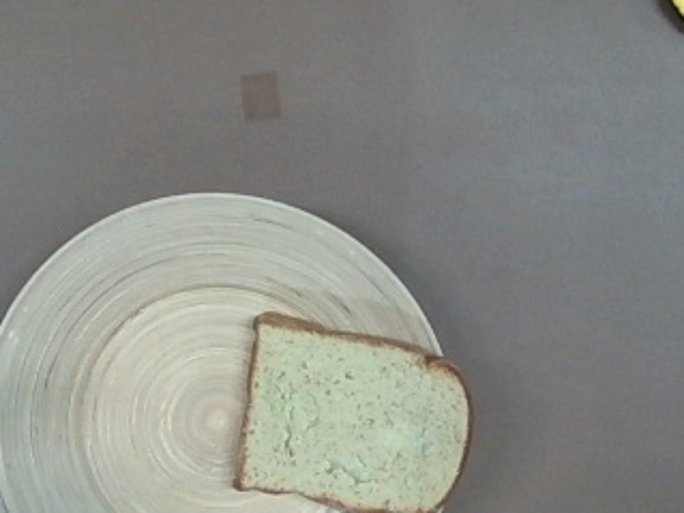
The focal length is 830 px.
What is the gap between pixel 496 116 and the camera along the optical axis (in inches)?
21.89

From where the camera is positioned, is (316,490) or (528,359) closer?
(316,490)

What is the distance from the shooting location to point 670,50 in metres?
0.561

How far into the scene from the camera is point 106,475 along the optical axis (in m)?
0.533

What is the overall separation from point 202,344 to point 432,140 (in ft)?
0.658

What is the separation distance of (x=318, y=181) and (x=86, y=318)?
0.574 ft

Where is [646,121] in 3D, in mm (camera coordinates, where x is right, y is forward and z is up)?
(197, 561, 87)

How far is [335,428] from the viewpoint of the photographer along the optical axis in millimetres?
511

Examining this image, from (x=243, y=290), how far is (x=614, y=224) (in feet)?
0.811

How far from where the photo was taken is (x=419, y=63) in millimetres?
553

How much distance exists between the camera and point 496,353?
559 millimetres

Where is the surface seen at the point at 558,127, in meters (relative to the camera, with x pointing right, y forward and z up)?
(0.140, 0.558, 0.083)

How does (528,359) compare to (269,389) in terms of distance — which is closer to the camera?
(269,389)

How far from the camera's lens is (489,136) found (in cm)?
55.6

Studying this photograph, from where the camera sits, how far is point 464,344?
558mm

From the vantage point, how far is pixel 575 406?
1.840 ft

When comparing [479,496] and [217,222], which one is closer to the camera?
[217,222]

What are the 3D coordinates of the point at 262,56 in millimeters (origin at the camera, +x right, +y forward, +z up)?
(-52, 548, 128)

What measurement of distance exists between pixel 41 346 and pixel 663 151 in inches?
16.62

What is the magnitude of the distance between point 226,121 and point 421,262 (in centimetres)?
15.8

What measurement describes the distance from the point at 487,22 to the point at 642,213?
160mm
